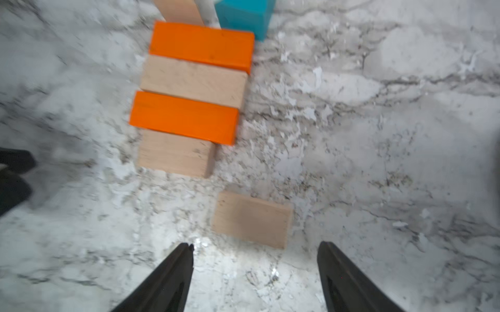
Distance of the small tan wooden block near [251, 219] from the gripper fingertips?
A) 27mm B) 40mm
B

